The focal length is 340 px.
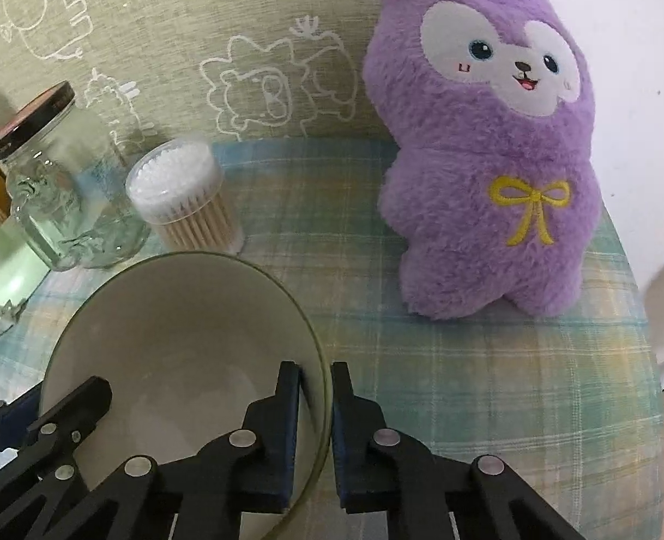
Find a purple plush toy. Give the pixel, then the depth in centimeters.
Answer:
[488, 143], 12.6 centimeters

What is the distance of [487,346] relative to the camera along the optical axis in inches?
6.61

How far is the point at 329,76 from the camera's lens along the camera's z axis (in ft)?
0.737

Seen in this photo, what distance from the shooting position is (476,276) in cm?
15.1

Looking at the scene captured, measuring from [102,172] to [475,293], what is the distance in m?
0.242

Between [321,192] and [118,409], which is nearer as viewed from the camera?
[118,409]

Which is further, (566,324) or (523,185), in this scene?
(566,324)

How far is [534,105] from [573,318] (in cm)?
13.1

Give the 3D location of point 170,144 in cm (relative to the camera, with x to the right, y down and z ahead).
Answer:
(-9.8, -7.9, 18.0)

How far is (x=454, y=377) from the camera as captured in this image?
0.160m

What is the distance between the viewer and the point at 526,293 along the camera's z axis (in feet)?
0.514

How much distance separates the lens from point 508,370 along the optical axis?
0.159m

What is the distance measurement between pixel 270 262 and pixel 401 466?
16.4cm

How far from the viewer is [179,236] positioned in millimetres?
180

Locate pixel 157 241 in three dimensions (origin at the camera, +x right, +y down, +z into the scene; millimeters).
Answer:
(-134, -23, 235)

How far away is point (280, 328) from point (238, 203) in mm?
149

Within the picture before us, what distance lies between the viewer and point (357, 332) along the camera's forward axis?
0.590 ft

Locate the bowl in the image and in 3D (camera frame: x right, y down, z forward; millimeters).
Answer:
(183, 340), at (-72, 34, 149)

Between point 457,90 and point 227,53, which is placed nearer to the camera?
point 457,90
